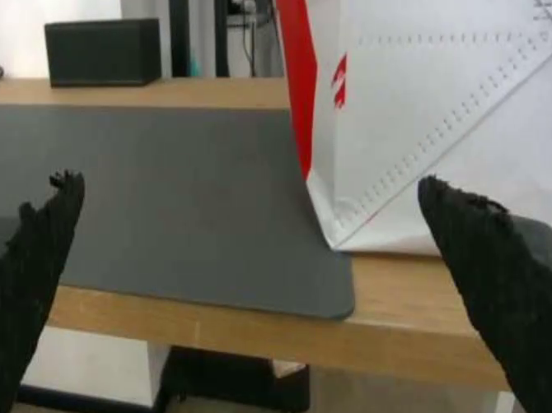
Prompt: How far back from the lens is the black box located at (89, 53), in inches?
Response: The depth is 30.8 in.

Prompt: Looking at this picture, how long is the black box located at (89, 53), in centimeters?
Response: It's 22.3 cm long.

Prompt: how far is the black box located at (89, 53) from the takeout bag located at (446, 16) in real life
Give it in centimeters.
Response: approx 69.8 cm

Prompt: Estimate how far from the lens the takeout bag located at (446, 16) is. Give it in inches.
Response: Depth: 8.2 in.

